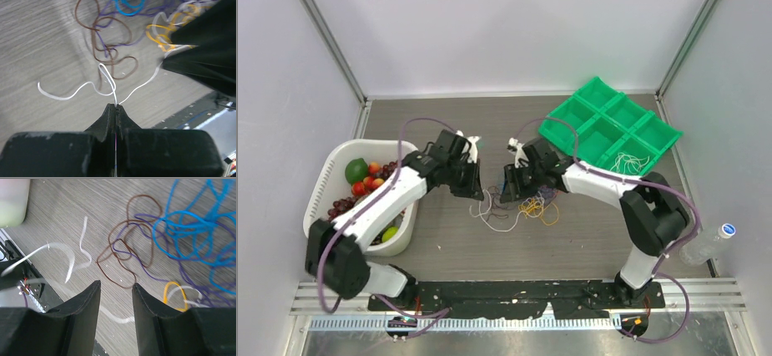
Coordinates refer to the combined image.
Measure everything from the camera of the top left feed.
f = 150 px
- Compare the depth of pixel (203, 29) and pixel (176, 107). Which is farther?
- Pixel (176, 107) is further away.
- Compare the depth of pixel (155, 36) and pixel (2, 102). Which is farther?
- Pixel (155, 36) is further away.
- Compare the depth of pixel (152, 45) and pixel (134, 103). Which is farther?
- Pixel (134, 103) is further away.
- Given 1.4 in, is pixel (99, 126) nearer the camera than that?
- no
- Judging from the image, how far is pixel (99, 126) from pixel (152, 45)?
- approx 7.9 in
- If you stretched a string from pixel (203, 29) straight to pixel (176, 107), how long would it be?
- Just about 9.6 in.
